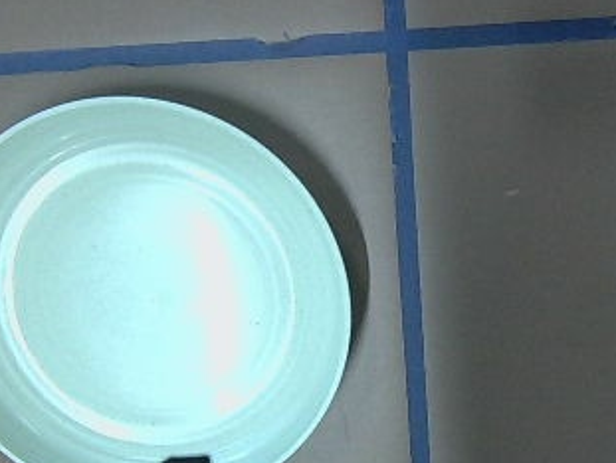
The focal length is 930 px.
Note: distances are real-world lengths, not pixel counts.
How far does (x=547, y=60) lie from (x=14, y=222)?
26.0cm

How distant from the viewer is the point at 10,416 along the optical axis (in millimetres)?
470

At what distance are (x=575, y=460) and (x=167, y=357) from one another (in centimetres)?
21.1

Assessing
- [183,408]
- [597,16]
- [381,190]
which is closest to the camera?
[597,16]

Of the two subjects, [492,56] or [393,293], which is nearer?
[492,56]

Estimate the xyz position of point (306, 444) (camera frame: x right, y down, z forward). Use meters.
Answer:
(-0.001, 0.109, 0.473)

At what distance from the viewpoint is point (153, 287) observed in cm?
45.9

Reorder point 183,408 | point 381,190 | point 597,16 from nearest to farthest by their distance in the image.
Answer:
point 597,16, point 381,190, point 183,408

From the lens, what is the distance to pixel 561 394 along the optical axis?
45.0cm

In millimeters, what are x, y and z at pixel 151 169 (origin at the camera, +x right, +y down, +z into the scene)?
(-72, -29, 444)

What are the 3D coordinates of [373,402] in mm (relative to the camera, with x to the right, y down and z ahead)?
(33, 86, 464)

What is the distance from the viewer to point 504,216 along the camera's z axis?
0.434 m

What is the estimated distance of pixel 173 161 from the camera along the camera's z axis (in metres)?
0.440

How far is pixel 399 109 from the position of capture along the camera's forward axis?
43.0 centimetres

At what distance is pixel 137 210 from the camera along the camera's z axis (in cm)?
45.1

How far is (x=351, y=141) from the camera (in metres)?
0.436

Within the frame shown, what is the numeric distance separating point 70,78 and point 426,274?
0.189m

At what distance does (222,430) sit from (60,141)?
15.8cm

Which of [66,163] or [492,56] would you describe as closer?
[492,56]

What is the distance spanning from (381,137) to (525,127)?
0.068 meters

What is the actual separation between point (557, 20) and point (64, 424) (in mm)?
307

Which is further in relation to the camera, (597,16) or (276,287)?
(276,287)

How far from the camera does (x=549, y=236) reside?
43.3cm
